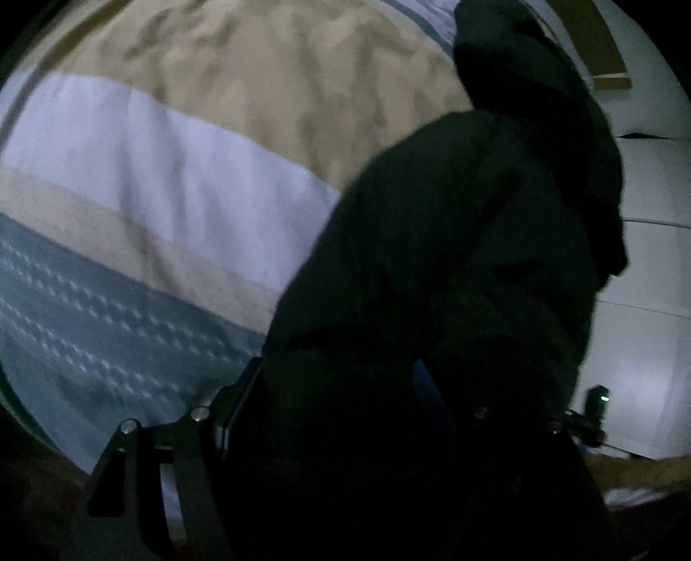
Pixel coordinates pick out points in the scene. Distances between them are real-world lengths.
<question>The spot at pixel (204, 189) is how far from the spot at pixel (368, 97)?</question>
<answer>Approximately 12.1 cm.</answer>
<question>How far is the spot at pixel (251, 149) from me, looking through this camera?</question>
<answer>Around 11.9 cm.</answer>
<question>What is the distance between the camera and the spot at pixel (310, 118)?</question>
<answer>12.8 cm, roughly.</answer>
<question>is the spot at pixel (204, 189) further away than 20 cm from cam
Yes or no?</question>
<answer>no</answer>
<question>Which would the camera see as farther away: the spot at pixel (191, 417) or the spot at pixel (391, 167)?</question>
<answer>It's the spot at pixel (391, 167).</answer>
